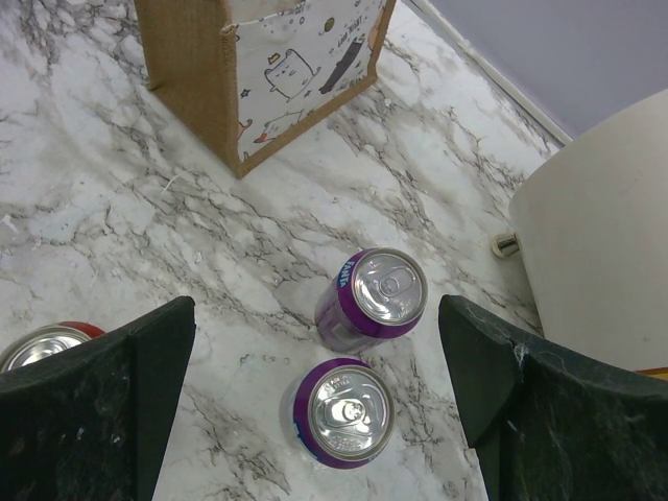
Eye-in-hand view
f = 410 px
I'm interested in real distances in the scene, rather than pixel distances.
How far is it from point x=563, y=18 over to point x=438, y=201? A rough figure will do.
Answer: 268 mm
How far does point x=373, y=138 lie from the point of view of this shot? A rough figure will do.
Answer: 460 mm
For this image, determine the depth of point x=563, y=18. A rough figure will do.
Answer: 474 mm
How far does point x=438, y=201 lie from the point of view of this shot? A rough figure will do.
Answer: 449 mm
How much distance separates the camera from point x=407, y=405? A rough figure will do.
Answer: 365 mm
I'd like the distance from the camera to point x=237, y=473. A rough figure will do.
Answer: 317 mm
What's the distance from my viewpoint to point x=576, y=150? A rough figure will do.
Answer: 295 mm
